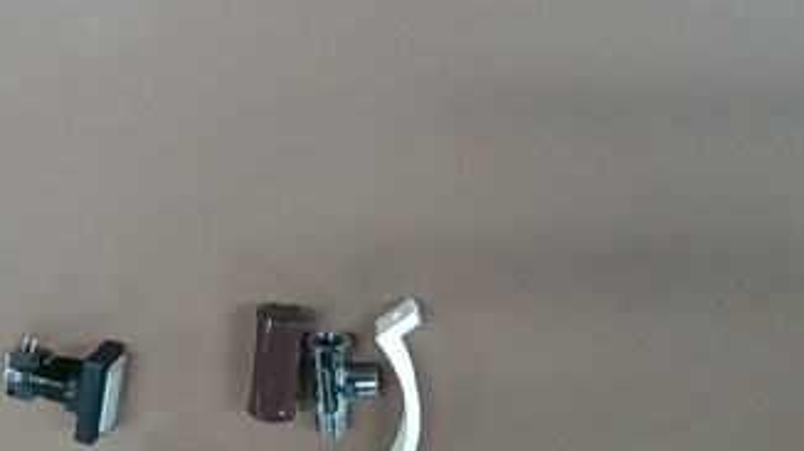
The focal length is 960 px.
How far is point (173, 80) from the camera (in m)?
0.513
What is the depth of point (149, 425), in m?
0.557
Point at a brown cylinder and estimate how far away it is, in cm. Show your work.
Pixel: (282, 324)
Endpoints: (272, 422), (284, 305)
Apparent size = √((284 - 272)² + (422 - 305)²) = 118 px
Actual size ≈ 6.6 cm
Depth = focal length · actual size / apparent size = 960 · 6.6 / 118 = 53.7 cm
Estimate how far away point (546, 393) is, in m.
0.554
